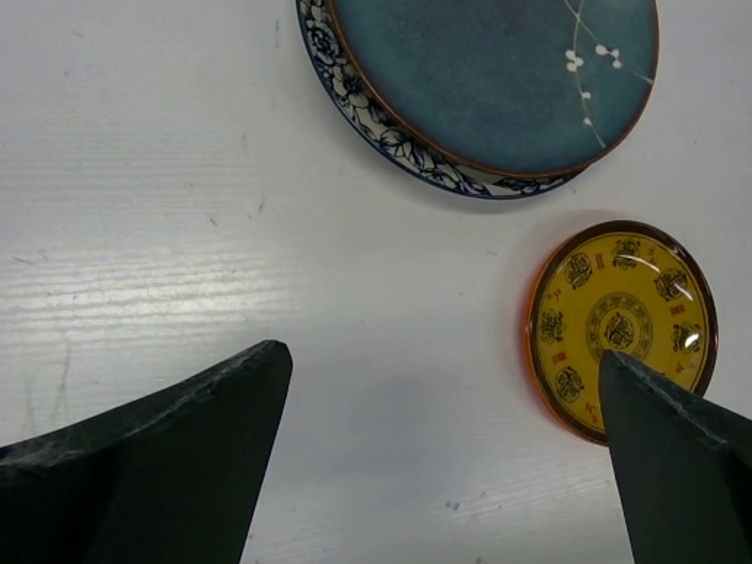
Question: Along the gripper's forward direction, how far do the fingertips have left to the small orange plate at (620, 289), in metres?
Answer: 0.172 metres.

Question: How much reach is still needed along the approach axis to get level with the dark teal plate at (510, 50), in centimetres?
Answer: 25.3 centimetres.

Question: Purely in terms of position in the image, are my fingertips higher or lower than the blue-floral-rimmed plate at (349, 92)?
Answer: Lower.

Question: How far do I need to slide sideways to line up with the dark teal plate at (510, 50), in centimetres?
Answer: Right: 3.2 centimetres.

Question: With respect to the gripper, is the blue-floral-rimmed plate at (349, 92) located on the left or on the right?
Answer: Left.

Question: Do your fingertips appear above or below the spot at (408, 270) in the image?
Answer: Below.

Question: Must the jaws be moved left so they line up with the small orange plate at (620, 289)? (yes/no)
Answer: No.

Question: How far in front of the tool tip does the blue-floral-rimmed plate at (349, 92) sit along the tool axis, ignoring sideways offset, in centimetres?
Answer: 19.3 centimetres.

